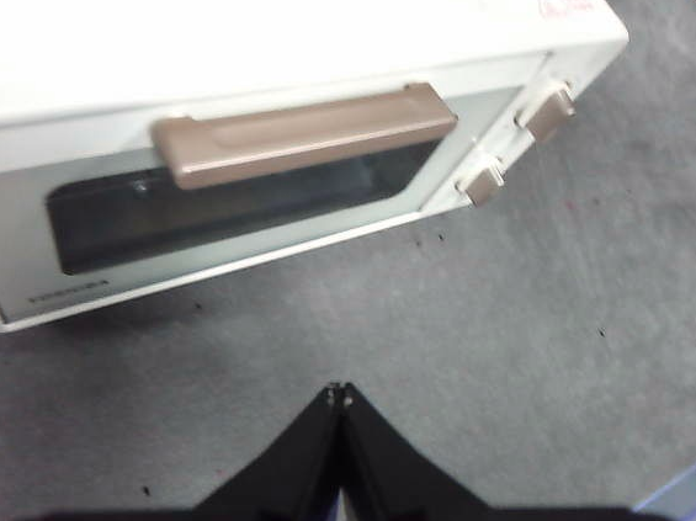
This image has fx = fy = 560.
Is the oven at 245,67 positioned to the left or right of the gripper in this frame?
For the oven at 245,67, it's left.
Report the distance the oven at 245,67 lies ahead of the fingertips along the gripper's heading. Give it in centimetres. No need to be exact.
13 cm forward.
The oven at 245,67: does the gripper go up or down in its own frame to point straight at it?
Shift up.
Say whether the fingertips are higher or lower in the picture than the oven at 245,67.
The fingertips are lower in the picture.
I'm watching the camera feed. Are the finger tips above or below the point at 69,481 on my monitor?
The finger tips appear above the point at 69,481 in the photo.
